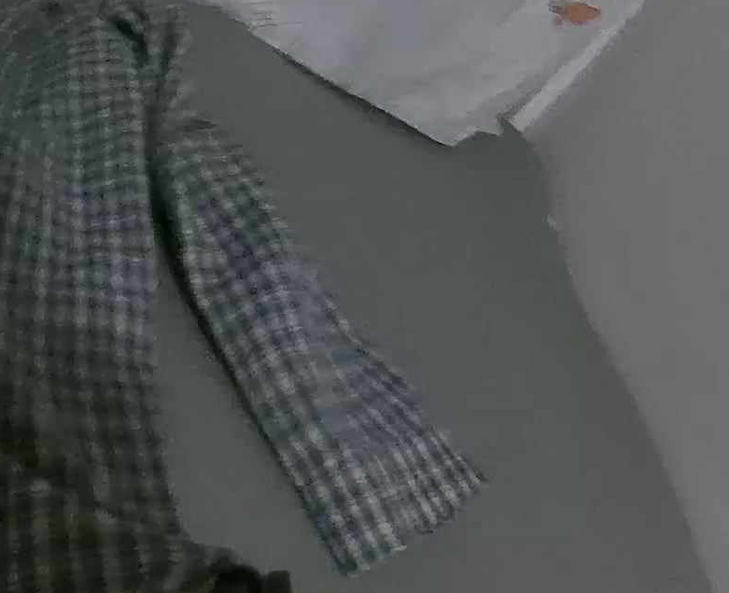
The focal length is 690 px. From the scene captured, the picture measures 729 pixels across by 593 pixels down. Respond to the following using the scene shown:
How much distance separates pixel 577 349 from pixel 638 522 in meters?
0.178

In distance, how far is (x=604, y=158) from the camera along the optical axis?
744mm

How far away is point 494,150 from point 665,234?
0.810 ft

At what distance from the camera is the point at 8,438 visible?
0.635ft

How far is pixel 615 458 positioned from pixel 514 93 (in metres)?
0.435

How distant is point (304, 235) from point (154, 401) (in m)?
0.194

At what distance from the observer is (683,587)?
461mm

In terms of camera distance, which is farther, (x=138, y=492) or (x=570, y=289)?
(x=570, y=289)

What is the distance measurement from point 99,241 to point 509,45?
58.3 cm

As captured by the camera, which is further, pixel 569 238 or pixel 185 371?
pixel 569 238

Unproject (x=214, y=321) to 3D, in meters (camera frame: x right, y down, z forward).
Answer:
(-0.066, 0.011, 0.300)

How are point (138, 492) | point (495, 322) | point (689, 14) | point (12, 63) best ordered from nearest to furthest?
point (138, 492) < point (12, 63) < point (495, 322) < point (689, 14)

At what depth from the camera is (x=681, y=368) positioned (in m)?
0.604

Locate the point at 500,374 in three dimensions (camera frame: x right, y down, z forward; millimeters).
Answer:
(94, 51, 467)

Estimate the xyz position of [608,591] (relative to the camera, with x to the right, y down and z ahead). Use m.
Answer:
(0.155, 0.172, 0.379)

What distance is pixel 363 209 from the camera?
0.503 m

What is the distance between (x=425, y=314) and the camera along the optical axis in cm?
45.0

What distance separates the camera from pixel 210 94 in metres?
0.486

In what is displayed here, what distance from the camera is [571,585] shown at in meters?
0.356

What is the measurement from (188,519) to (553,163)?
685mm

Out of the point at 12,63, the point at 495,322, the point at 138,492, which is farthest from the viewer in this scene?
the point at 495,322

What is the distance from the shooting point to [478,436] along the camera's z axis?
391 mm

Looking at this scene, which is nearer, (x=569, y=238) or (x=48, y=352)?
(x=48, y=352)
